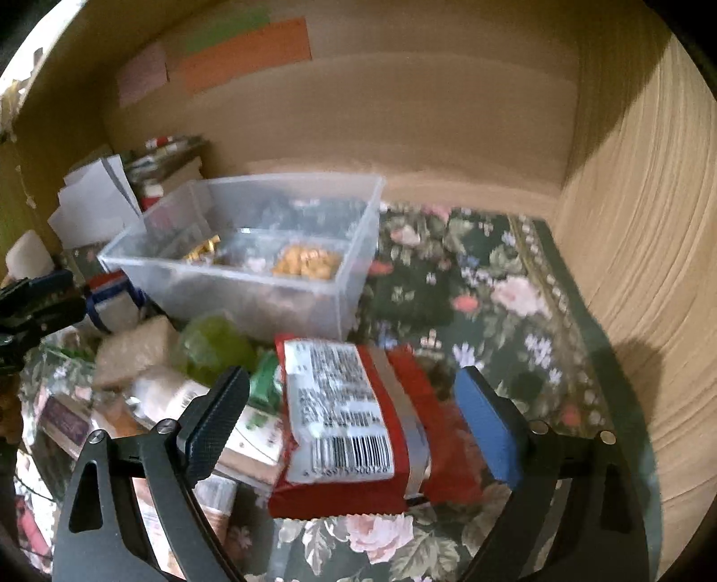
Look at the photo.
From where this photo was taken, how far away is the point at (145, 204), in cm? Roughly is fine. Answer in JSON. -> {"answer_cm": 31}
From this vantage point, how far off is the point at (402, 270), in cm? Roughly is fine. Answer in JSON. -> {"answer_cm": 25}
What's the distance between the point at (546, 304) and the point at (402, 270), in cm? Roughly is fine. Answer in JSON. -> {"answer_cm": 14}
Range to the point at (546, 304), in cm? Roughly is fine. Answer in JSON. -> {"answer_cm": 20}
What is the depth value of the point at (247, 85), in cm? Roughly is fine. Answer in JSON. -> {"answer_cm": 26}
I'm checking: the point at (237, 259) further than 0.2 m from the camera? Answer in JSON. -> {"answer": true}
